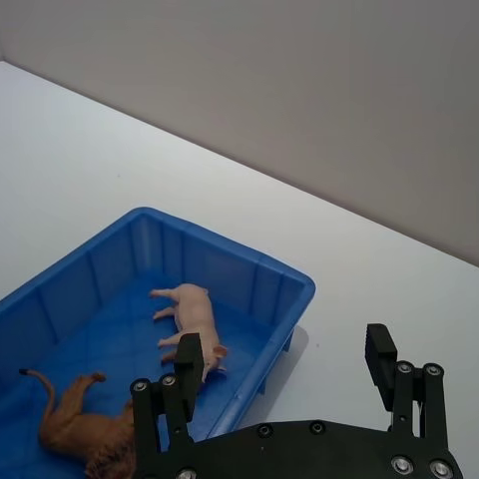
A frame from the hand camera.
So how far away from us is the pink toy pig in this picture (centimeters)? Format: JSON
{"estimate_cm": 32.4}
